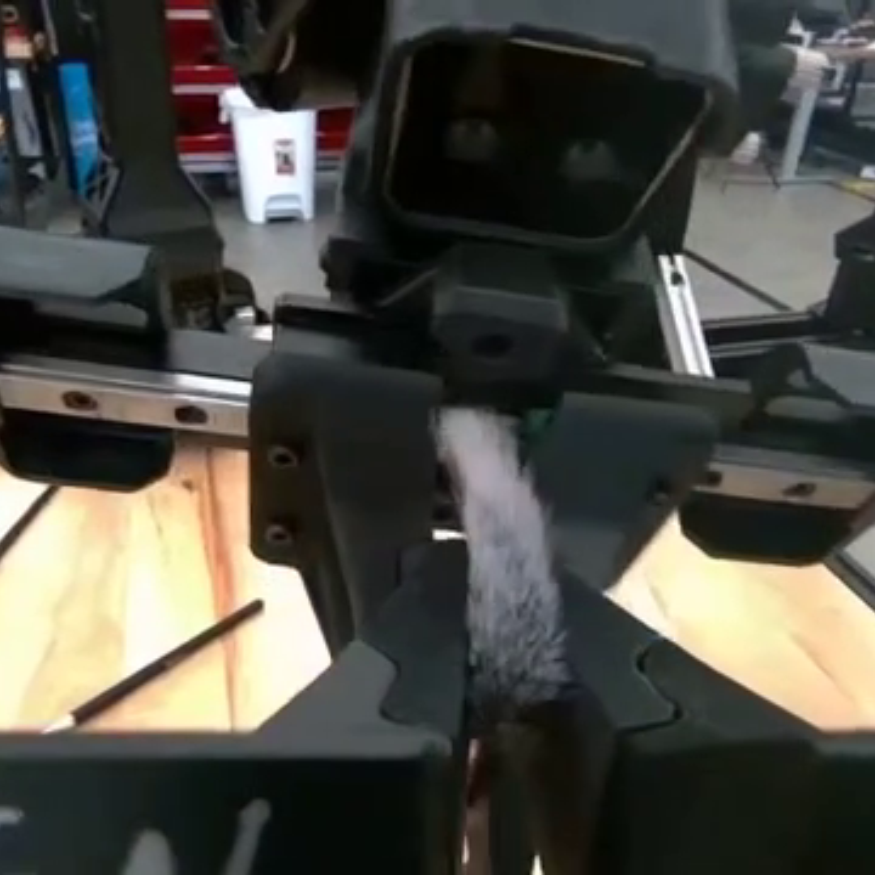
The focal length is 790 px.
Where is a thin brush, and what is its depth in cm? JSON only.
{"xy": [487, 489], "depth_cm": 11.3}
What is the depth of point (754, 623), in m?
0.404
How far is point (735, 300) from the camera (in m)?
2.936
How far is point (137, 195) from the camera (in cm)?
45.2
